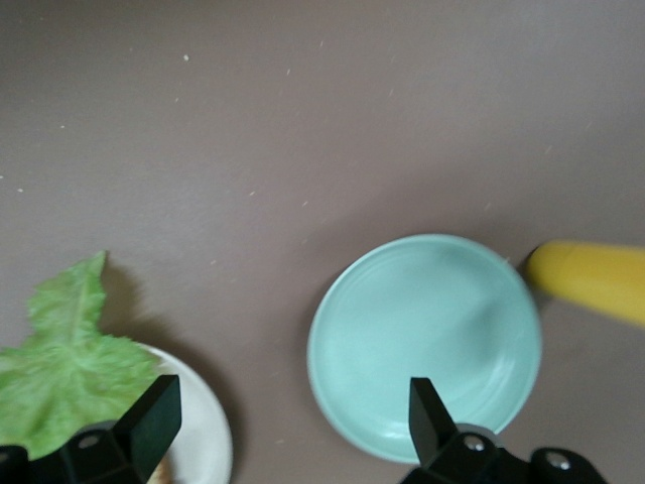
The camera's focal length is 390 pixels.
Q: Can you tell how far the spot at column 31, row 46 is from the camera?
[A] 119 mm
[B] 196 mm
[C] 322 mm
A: [C] 322 mm
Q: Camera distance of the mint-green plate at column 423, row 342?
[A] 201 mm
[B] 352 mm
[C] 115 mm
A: [B] 352 mm
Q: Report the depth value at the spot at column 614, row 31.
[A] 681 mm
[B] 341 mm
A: [B] 341 mm
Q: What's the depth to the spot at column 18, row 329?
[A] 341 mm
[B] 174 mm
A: [A] 341 mm
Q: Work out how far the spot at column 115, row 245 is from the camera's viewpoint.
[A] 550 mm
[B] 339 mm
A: [B] 339 mm
